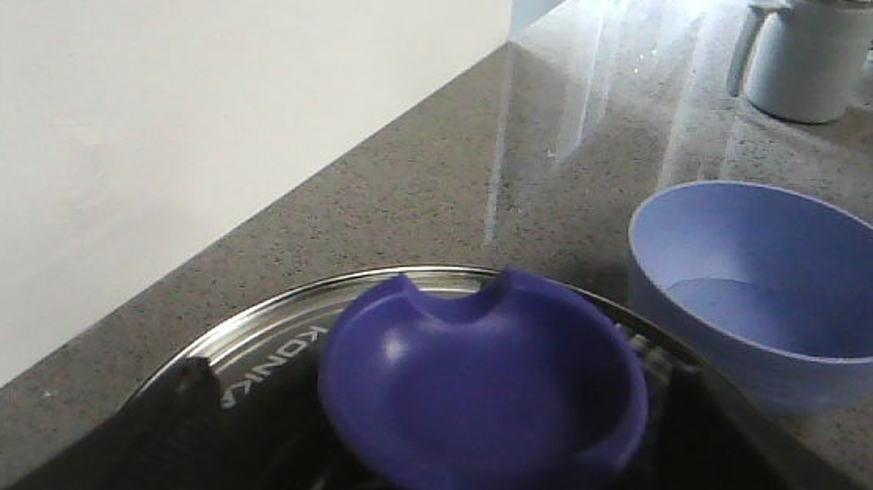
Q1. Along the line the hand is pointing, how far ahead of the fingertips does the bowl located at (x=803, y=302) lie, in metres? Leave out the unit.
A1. 0.308

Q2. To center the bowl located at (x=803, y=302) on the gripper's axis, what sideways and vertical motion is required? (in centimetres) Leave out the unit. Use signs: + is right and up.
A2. (+21.4, -14.7)

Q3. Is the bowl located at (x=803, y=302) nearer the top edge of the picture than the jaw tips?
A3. yes

